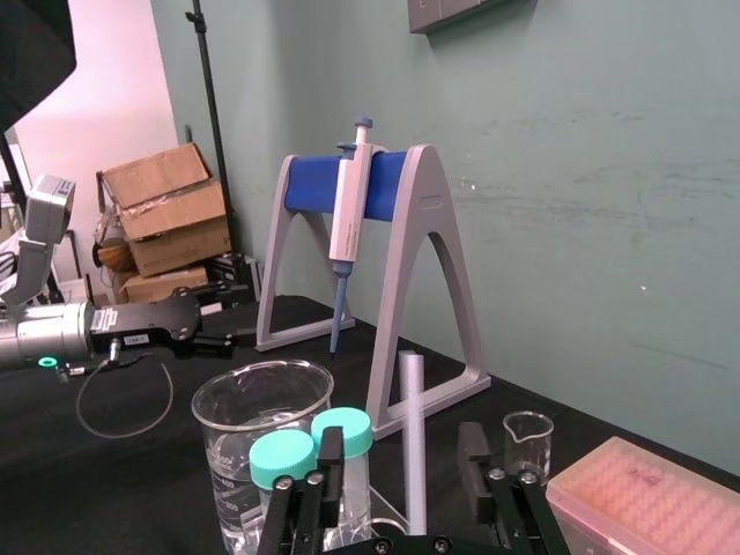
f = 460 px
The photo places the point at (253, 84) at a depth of fifty-nine inches.
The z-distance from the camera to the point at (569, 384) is thirty inches.
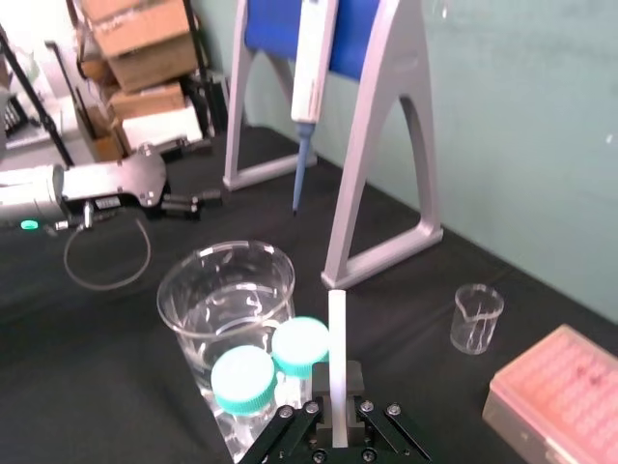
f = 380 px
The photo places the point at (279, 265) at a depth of eleven inches.
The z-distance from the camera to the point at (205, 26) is sixty-three inches.
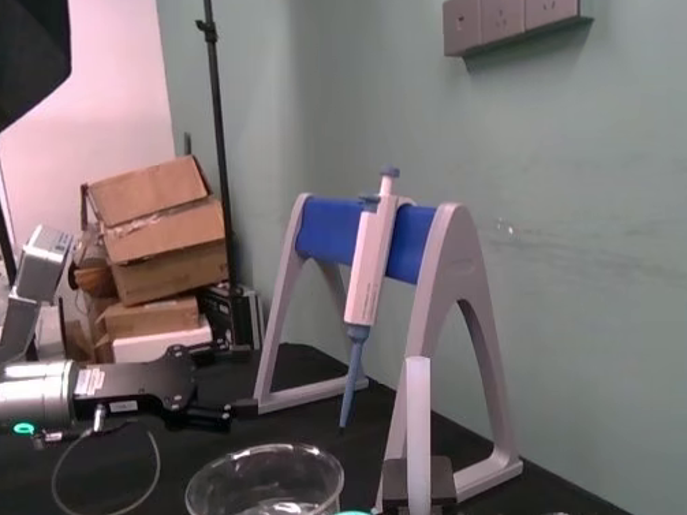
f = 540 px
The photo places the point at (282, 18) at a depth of fifty-seven inches.
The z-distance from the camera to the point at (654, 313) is twenty-six inches.
